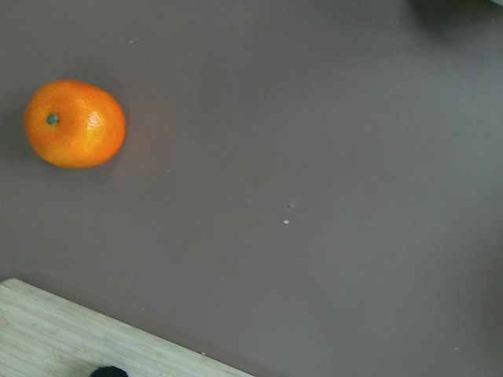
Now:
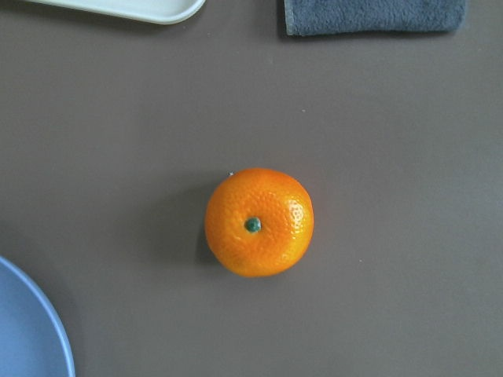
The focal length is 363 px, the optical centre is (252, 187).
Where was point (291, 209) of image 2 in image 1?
[82, 109]
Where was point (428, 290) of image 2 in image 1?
[217, 196]
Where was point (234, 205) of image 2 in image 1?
[38, 102]
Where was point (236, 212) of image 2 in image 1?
[40, 108]
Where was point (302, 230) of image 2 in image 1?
[93, 128]
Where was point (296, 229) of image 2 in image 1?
[86, 126]
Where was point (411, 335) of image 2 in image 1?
[201, 232]
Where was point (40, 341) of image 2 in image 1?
out of view
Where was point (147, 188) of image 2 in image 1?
[6, 98]
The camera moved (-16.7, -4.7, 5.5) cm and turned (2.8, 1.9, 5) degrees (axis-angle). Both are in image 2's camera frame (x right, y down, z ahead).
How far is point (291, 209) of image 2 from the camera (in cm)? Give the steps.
Same point in image 1: (82, 109)
Lens distortion: small
Corrected for the turn = (82, 109) rotated by (-2.8, -1.9, -5) degrees = (63, 142)
Disparity in x = 63 - 291 = -228 px
Pixels from centre = 63 - 252 = -189 px
Depth = (focal length * move right - pixels from centre * move ahead) / disparity = (363 * (-16.7) - (-189) * 5.5) / (-228) = (-6062.1 - (-1039.5)) / (-228) = -5022.6 / (-228) = 22.0 cm
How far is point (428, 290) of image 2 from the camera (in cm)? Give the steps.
Same point in image 1: (217, 196)
Lens distortion: small
Corrected for the turn = (217, 196) rotated by (-2.8, -1.9, -5) degrees = (206, 217)
Disparity in x = 206 - 428 = -222 px
Pixels from centre = 206 - 252 = -46 px
Depth = (focal length * move right - pixels from centre * move ahead) / disparity = (363 * (-16.7) - (-46) * 5.5) / (-222) = (-6062.1 - (-253)) / (-222) = -5809.1 / (-222) = 26.2 cm
